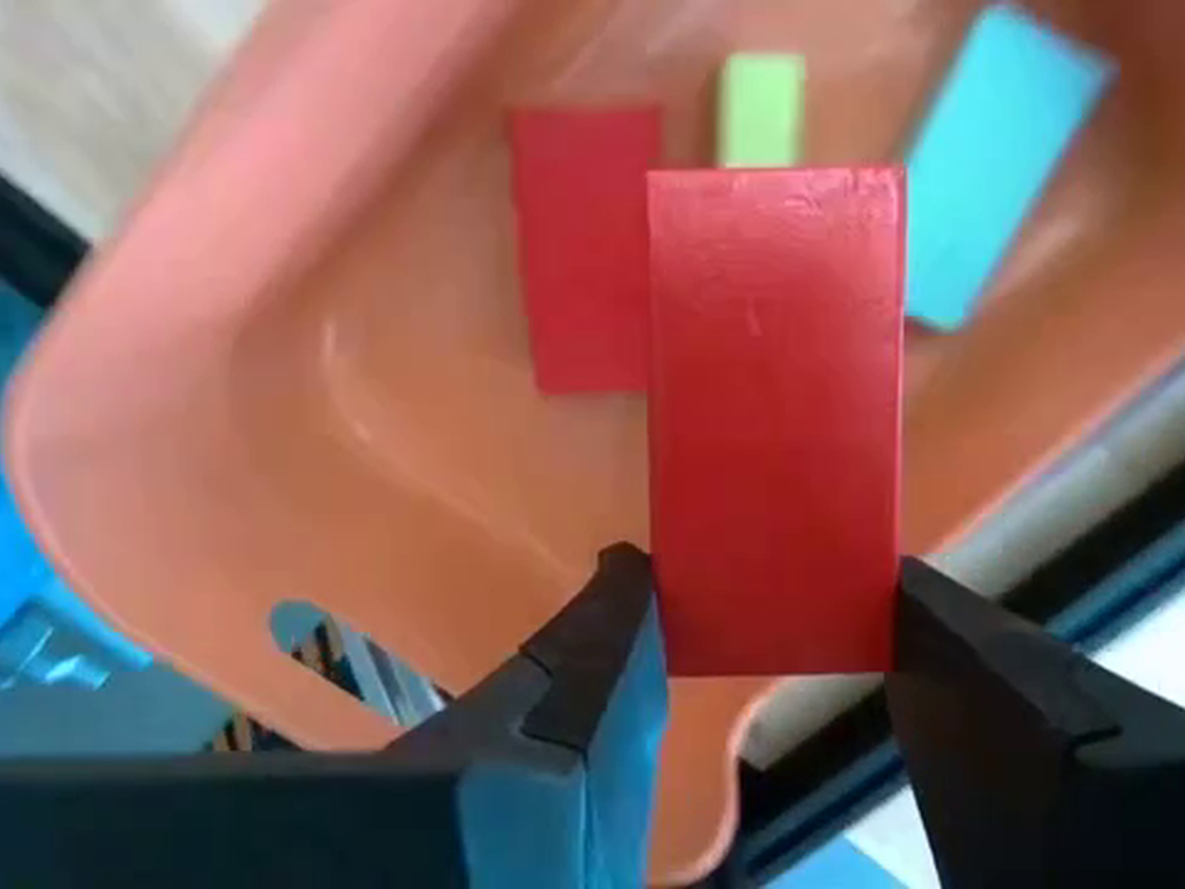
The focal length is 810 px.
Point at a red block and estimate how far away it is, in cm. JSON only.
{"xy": [776, 406], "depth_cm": 9.2}
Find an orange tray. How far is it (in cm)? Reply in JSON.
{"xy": [267, 495], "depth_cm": 16.8}
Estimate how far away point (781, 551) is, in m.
0.095
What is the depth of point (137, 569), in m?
0.134
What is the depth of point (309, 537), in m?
0.172
